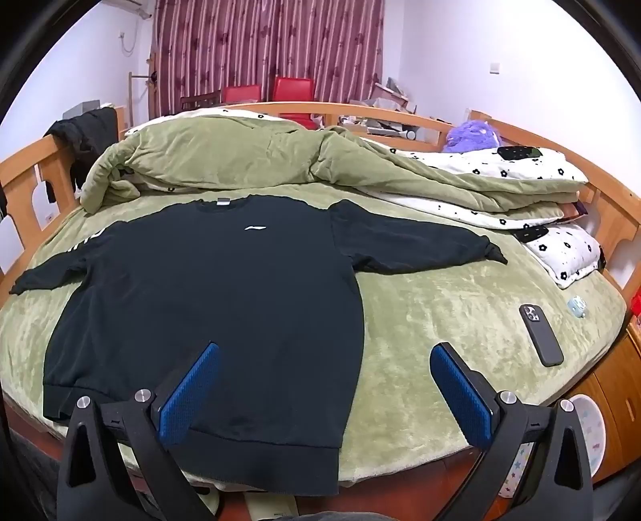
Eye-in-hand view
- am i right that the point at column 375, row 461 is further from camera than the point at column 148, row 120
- no
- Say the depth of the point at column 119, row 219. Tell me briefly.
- It's roughly 55.5 centimeters from the lens.
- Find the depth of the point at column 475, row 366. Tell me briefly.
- That's 28.9 centimeters.
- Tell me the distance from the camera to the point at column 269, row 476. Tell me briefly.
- That's 17.5 centimeters.
